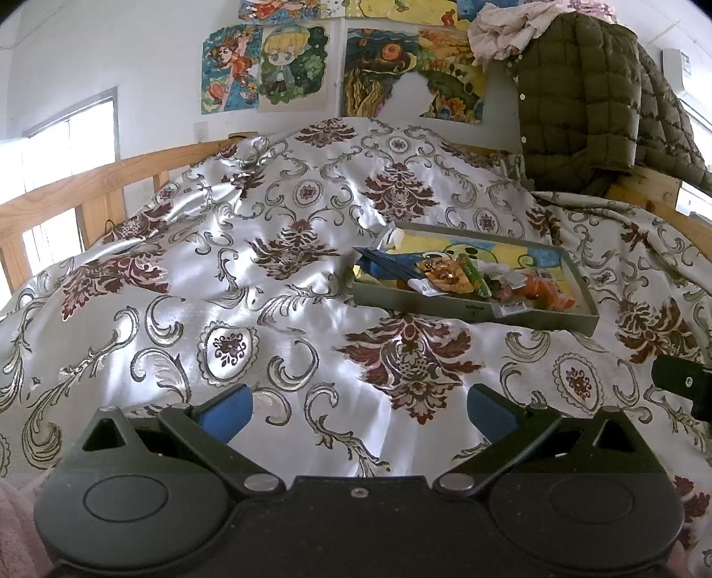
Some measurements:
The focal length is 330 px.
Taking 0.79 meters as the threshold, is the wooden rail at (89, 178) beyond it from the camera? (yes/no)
No
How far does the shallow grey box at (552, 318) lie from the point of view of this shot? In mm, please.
374 millimeters
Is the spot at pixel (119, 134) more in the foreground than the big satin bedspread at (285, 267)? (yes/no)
No
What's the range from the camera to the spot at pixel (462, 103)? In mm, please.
1008 millimeters
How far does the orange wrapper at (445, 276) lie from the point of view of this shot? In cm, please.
45.4 centimeters
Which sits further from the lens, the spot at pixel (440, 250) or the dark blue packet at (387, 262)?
The spot at pixel (440, 250)
